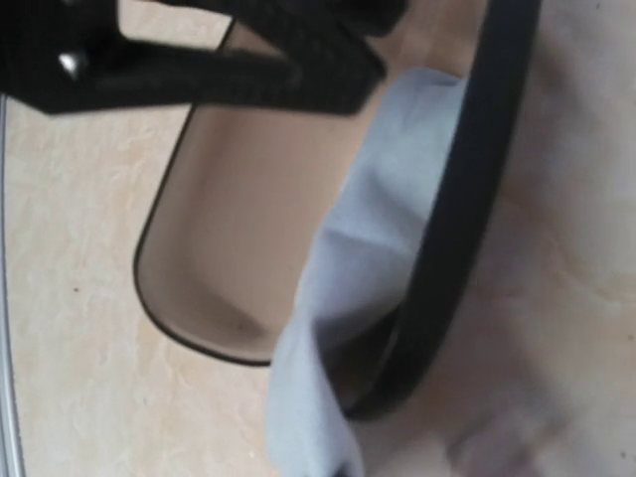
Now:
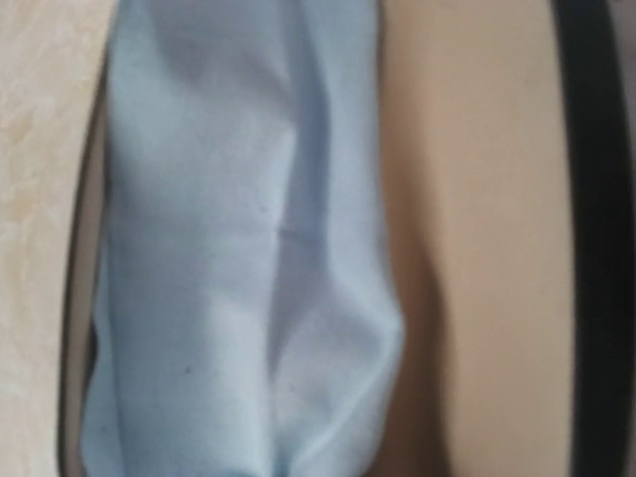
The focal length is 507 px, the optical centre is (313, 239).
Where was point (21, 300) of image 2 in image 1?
[124, 224]
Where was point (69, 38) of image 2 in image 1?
[189, 30]
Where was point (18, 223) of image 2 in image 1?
[130, 166]
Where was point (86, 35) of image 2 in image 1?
[204, 28]
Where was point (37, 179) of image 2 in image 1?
[151, 133]
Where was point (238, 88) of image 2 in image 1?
hidden
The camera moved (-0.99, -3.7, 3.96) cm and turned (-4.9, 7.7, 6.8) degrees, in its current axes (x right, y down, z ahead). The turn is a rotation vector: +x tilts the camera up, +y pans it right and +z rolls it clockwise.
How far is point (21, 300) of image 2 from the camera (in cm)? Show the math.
Match in image 1: (124, 224)
Lens distortion: too large to triangulate
Depth by eye ≈ 17.6 cm
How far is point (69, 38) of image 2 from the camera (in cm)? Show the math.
Match in image 1: (189, 30)
Lens distortion: too large to triangulate
Depth by eye ≈ 19.3 cm
